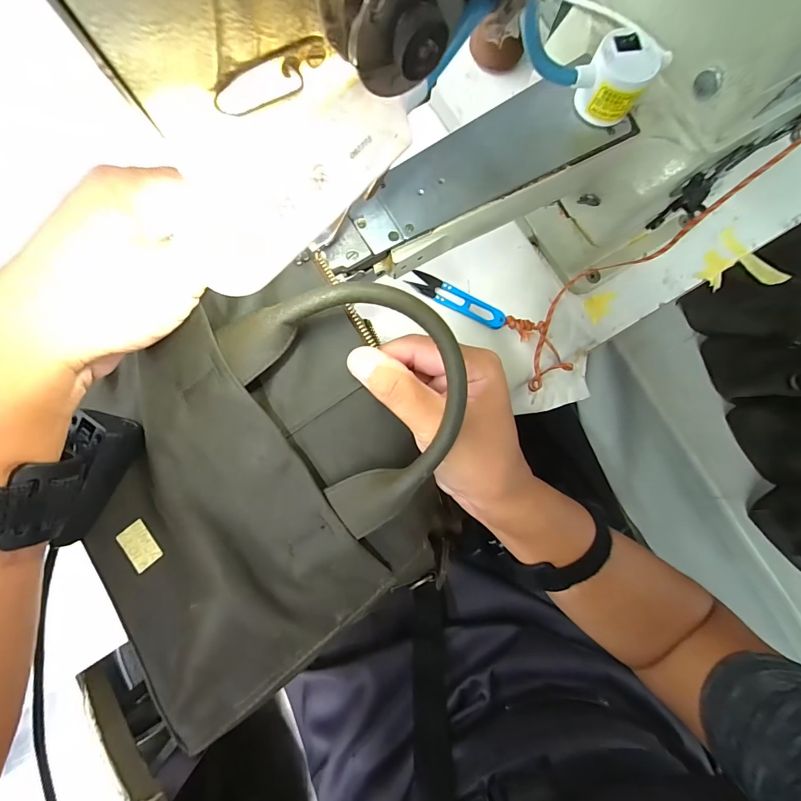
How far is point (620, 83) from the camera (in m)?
0.210
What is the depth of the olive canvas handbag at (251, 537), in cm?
21.7
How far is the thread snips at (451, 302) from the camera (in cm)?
35.9
